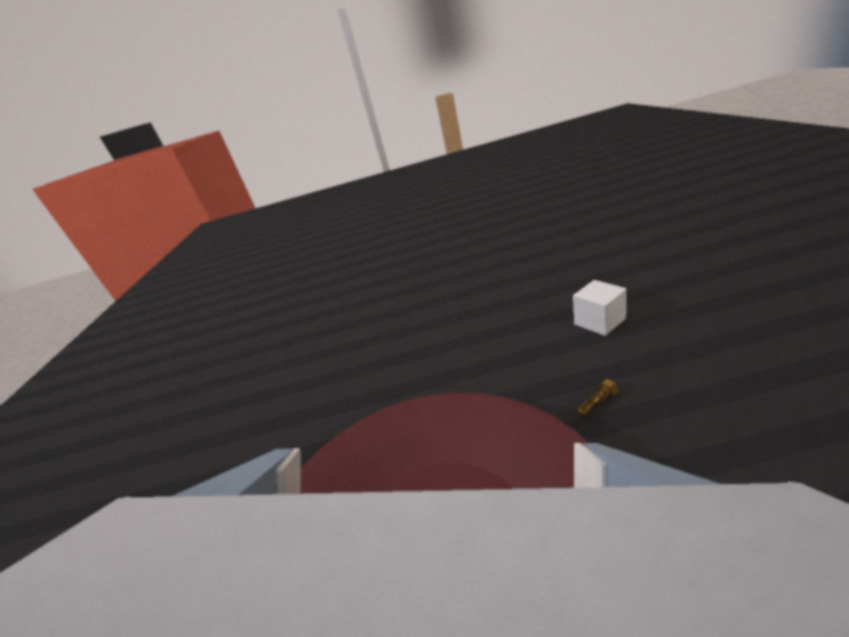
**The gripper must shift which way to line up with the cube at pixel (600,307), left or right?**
right

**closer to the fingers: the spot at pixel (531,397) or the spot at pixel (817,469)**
spot at pixel (531,397)

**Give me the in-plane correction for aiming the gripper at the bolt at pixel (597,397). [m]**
right by 0.101; up by 0.004

